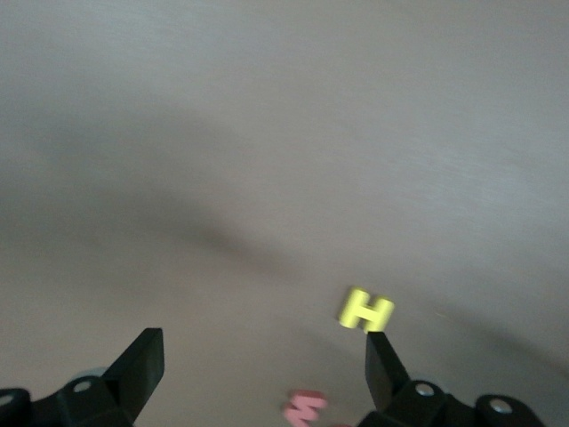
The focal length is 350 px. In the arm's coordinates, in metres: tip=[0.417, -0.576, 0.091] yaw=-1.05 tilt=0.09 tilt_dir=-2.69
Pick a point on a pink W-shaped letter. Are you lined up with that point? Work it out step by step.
Pink W-shaped letter: at (299, 411)
Spot straight below the gripper: (274, 276)
Gap right in the image ≈ 0.017 m
Gap up in the image ≈ -0.116 m
Image right, in the arm's axes = (cos(yaw), sin(yaw)) = (cos(-1.05), sin(-1.05)) = (0.498, -0.867)
Image up, in the arm's axes = (-sin(yaw), cos(yaw)) = (0.867, 0.498)
Move = gap right × image right + gap up × image up = 0.017 × (0.498, -0.867) + (-0.116) × (0.867, 0.498) = (-0.092, -0.073) m
Target = tip + move = (0.417, -0.576) + (-0.092, -0.073) = (0.325, -0.649) m
Distance to move = √((-0.092)² + (-0.073)²) = 0.117 m
Lined up (within 0.02 m)? 0.117 ≥ 0.02, so no
